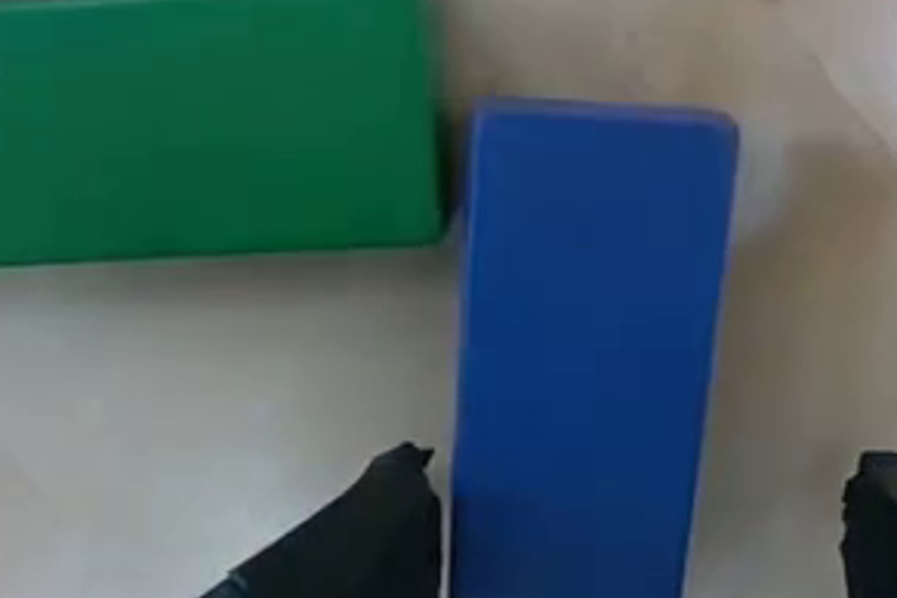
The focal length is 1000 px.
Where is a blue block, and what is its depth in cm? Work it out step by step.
Position in the image: (596, 208)
Opposite edges: (457, 440), (697, 458)
Size in pixels = sqrt((697 - 457)**2 + (458 - 440)**2) = 241 px
True size ~ 2.3 cm
Distance from the camera = focal length * true size / size in pixels = 1000 * 2.3 / 241 = 9.5 cm
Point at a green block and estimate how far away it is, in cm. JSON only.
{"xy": [186, 121], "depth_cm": 8.8}
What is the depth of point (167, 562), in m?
0.118
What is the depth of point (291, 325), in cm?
10.8
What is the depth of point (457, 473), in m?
0.097
